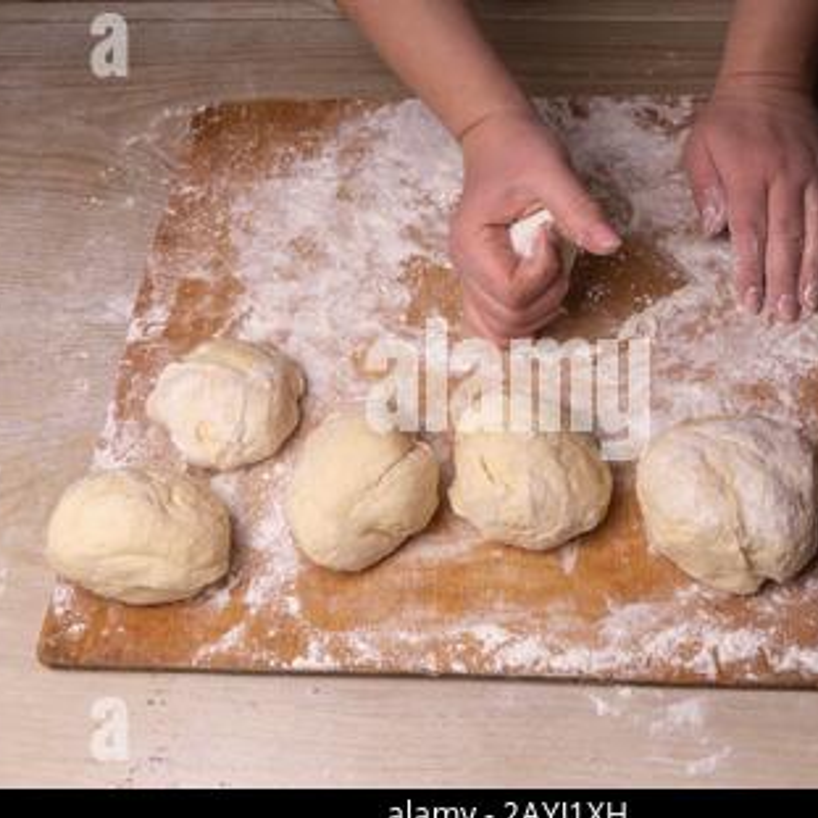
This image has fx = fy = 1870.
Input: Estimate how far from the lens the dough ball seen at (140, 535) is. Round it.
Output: 1.10 m
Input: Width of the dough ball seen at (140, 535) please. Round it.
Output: 0.11 m
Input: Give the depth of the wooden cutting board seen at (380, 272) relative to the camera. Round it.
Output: 1.24 m
